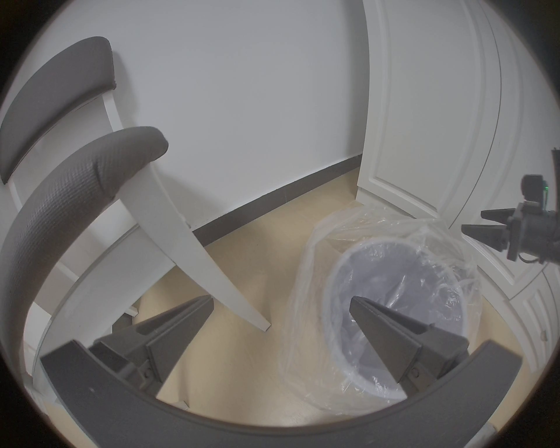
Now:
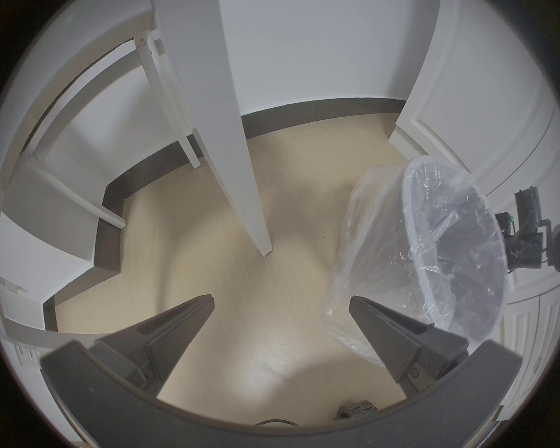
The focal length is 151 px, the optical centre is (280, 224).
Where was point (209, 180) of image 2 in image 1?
hidden
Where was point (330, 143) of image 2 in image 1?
[304, 221]
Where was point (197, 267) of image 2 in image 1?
[206, 350]
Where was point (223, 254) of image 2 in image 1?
[227, 338]
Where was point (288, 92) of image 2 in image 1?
[260, 186]
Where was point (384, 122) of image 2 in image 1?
[349, 182]
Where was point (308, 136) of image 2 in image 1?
[284, 218]
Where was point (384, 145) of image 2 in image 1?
[352, 206]
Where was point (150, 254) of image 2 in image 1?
hidden
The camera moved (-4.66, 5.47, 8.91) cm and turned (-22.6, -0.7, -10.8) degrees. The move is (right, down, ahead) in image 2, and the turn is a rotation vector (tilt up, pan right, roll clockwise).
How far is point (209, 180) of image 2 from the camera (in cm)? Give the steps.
In image 1: hidden, so can't triangulate
Depth by eye ≈ 42.1 cm
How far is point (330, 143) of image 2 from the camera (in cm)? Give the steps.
In image 1: (304, 221)
Lens distortion: too large to triangulate
Depth by eye ≈ 48.2 cm
